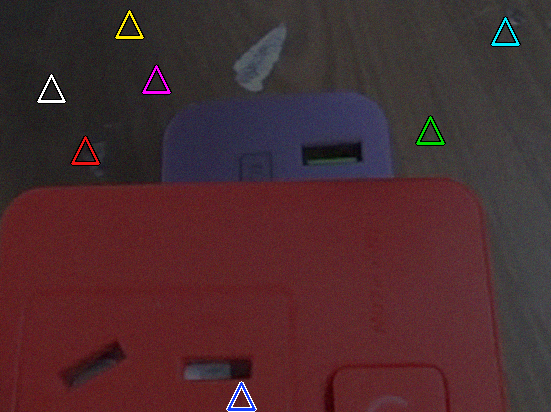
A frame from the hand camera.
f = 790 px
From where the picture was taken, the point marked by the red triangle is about 8 in away.
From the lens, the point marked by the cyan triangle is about 8 in away.
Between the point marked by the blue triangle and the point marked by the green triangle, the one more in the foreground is the point marked by the blue triangle.
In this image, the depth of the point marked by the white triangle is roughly 9 in.
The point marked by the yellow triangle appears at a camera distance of 9 in.
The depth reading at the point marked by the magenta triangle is 8 in.
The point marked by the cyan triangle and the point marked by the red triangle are 5 in apart.
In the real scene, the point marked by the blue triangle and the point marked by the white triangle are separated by 6 in, point to point.
